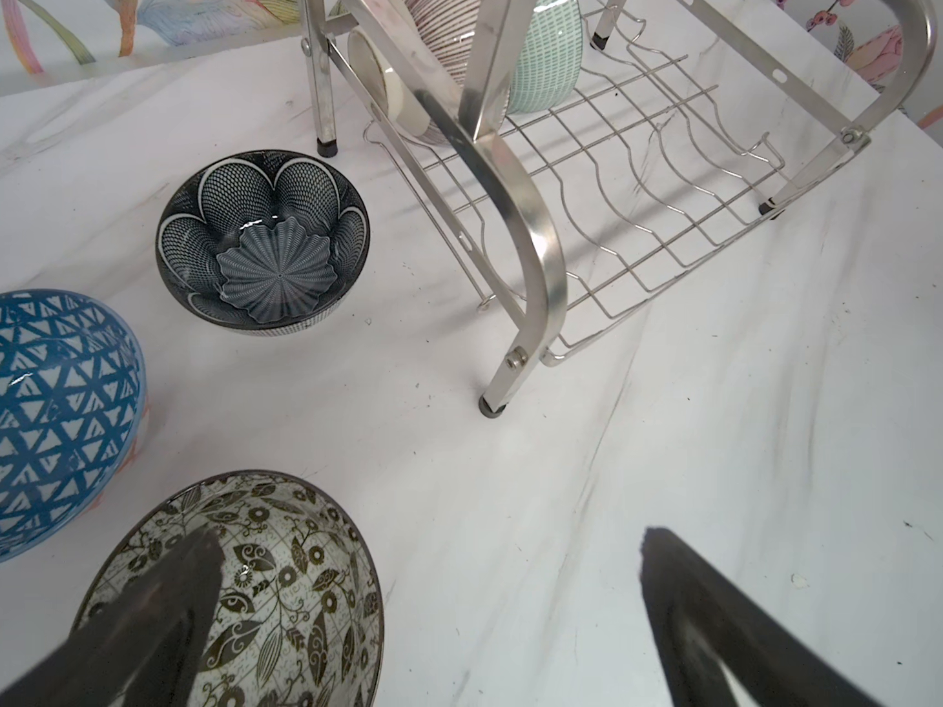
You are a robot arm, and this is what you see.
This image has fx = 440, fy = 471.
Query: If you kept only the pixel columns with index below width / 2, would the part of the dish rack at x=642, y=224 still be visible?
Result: No
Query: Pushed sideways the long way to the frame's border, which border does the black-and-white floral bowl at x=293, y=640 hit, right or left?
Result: Right
